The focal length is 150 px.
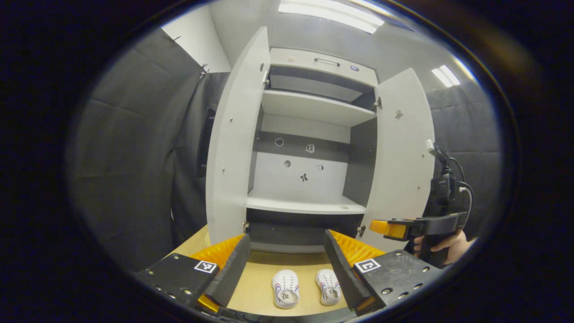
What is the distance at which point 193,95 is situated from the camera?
30.63 inches

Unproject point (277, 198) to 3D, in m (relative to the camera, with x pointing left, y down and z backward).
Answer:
(0.036, 0.164, -0.555)

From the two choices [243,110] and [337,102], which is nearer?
[243,110]

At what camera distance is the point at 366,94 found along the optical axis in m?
0.558

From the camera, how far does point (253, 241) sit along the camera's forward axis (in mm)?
470

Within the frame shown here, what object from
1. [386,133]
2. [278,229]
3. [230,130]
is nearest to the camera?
[230,130]

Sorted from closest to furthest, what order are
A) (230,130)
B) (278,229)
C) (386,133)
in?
1. (230,130)
2. (386,133)
3. (278,229)

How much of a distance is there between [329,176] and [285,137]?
31.2cm

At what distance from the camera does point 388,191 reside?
37.1 centimetres

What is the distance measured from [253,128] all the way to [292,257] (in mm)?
606

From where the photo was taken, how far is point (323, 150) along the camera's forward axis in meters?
0.693

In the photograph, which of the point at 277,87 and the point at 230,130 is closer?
the point at 230,130

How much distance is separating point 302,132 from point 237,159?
43.6 cm

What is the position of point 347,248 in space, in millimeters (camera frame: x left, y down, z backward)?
(-55, 88, -100)

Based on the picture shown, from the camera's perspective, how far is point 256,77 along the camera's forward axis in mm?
329

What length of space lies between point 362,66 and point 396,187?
67.4cm

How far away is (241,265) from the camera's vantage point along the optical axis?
9.6 cm

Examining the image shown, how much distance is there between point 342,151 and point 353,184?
0.667ft

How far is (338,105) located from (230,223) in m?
0.561

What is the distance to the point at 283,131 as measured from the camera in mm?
664

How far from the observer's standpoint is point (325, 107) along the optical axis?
52.8 centimetres

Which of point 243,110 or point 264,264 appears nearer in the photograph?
point 243,110

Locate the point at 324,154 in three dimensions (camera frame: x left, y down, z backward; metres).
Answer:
(-0.187, -0.047, -0.695)
